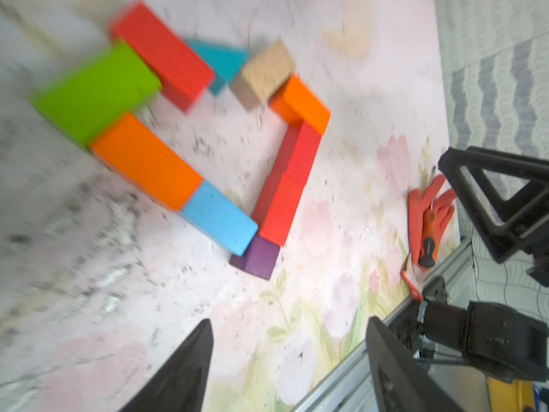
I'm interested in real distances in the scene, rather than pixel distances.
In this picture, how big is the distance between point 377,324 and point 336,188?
8.97 inches

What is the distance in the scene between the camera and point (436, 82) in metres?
0.486

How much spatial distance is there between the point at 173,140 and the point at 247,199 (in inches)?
3.13

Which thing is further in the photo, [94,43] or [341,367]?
[341,367]

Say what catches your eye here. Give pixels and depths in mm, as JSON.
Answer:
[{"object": "teal triangle", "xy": [221, 62], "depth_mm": 185}, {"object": "orange brick", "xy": [148, 160], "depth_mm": 158}, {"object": "light blue brick", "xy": [220, 220], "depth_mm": 184}, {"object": "green brick", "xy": [96, 90], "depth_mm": 144}, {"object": "screwdriver", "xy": [429, 242], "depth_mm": 389}, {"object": "purple cube", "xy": [257, 256], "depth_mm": 201}]

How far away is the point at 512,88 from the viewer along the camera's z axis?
451 mm

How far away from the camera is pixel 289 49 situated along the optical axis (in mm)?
261

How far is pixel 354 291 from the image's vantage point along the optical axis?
31.4 centimetres

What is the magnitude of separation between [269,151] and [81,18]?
16.3cm

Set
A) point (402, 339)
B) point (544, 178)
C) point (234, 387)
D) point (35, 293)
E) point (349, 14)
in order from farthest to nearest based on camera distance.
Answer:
point (402, 339)
point (349, 14)
point (234, 387)
point (35, 293)
point (544, 178)

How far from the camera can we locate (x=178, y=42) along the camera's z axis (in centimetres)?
16.9

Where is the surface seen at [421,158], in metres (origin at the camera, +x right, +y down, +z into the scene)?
(0.293, -0.088, 0.436)

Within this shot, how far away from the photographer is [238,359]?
221mm

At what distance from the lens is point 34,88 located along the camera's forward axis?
15.2 centimetres

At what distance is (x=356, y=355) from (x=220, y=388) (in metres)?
0.193

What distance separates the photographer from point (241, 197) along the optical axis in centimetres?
22.6

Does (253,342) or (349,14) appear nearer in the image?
(253,342)

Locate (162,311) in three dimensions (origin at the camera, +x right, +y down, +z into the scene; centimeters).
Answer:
(-8.6, 7.7, 18.8)
